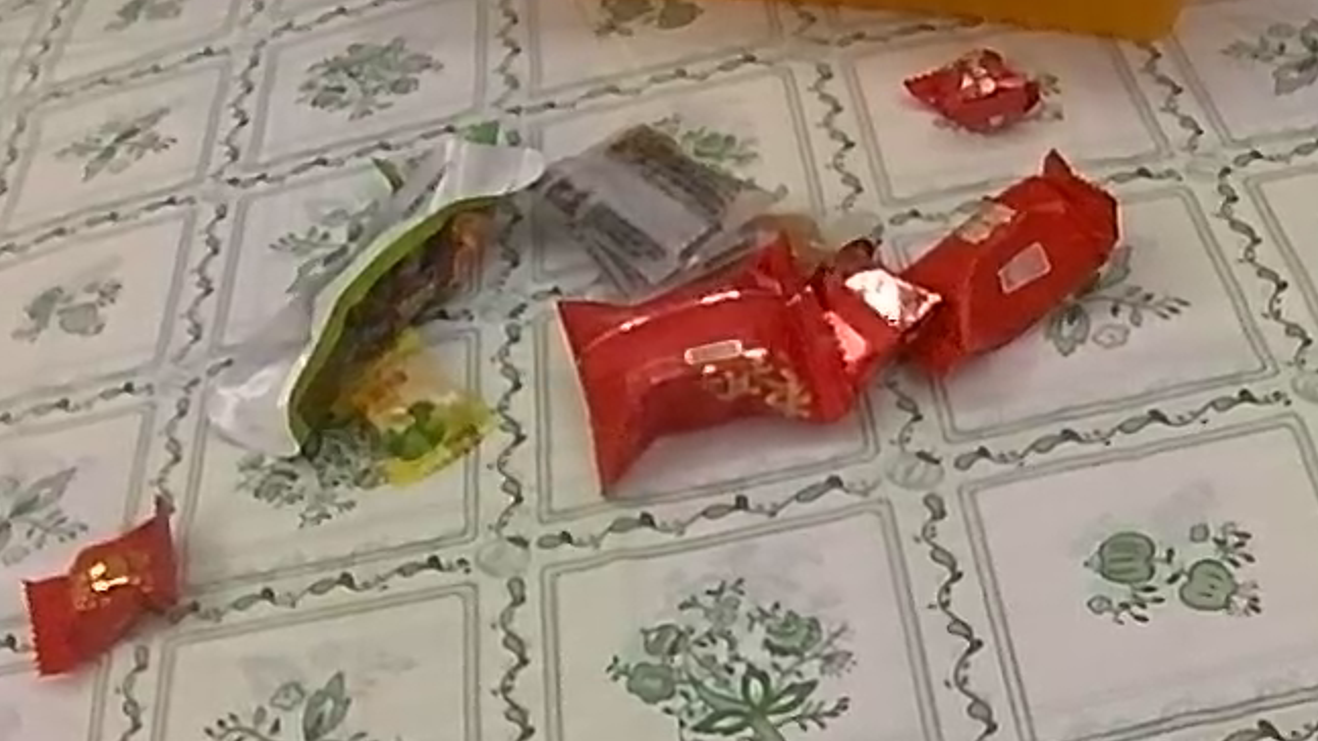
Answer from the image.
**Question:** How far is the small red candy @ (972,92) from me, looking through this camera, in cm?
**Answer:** About 42.5 centimetres.

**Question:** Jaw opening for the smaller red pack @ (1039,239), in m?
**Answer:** About 0.032 metres.

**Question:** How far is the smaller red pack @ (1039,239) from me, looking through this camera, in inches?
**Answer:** About 14.7 inches.

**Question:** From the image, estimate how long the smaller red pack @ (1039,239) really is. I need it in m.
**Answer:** About 0.064 metres.

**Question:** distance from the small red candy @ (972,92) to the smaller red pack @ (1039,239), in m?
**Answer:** About 0.075 metres.

